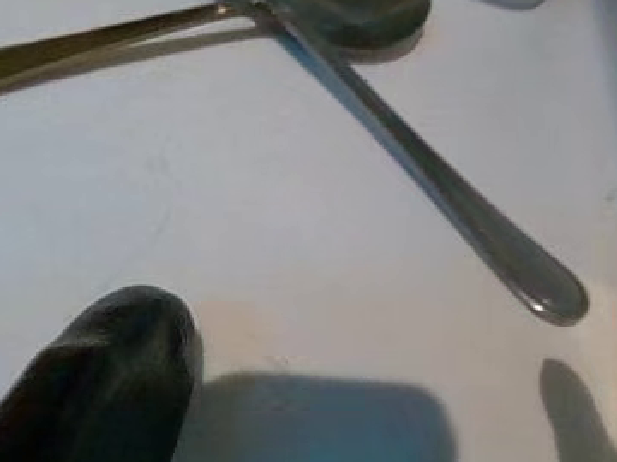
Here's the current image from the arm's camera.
estimated depth of the point at (434, 319) - 5.0 inches
measured distance the silver metal fork @ (331, 69) to the point at (501, 327) - 3.0 inches
the silver metal fork @ (331, 69) distance from viewpoint - 6.6 inches
farther object (the point at (160, 71) | the point at (95, 397)) - the point at (160, 71)
point-to-point distance the point at (434, 319)–the point at (160, 71) - 3.1 inches
